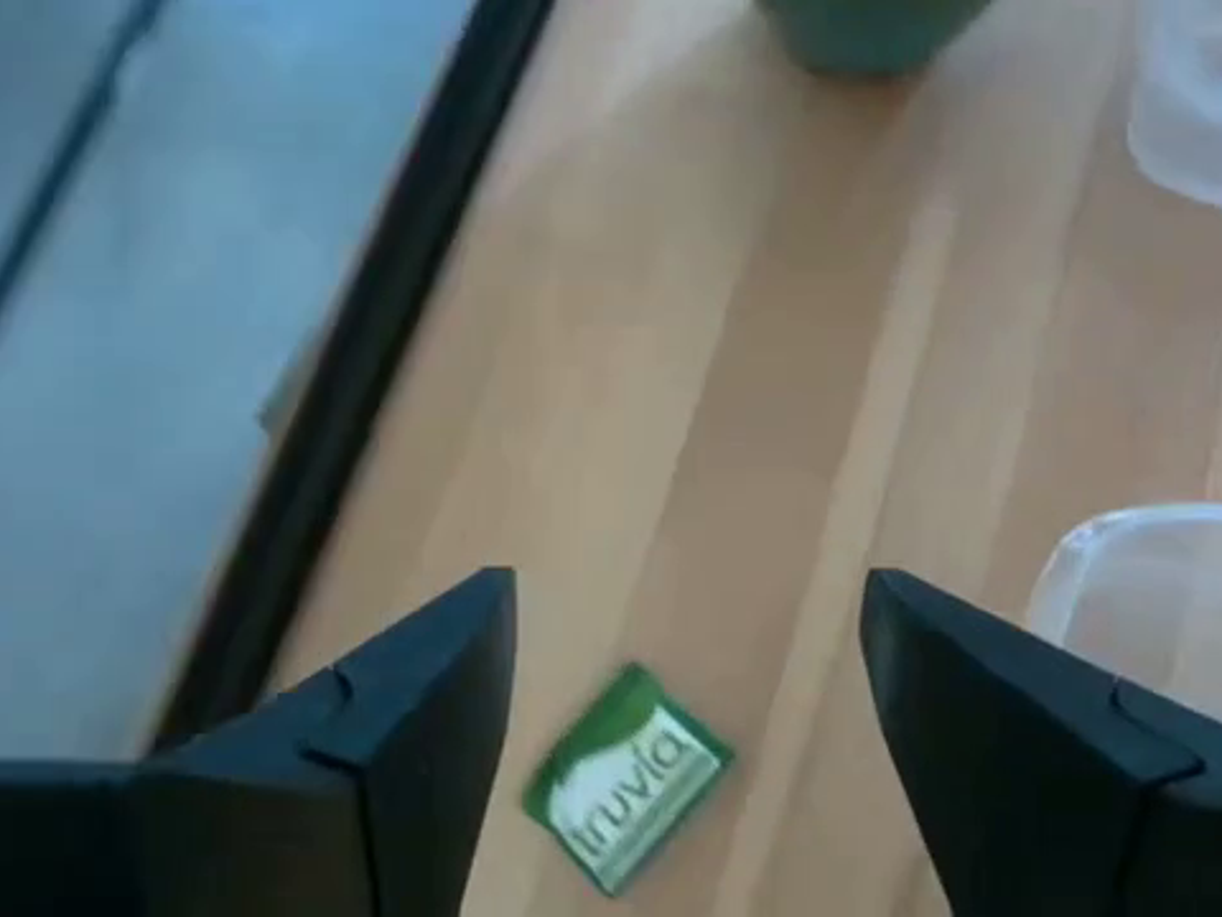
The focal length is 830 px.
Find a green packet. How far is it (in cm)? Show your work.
Pixel: (637, 762)
Opposite edges: (563, 846), (683, 711)
Size in the image = √((683 − 563)² + (846 − 711)²) = 181 px
Actual size ≈ 5.0 cm
Distance from the camera = focal length × actual size ÷ size in the image = 830 × 5.0 ÷ 181 = 22.9 cm
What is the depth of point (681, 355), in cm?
26.3
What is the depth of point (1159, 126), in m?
0.238
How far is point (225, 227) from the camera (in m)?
0.995
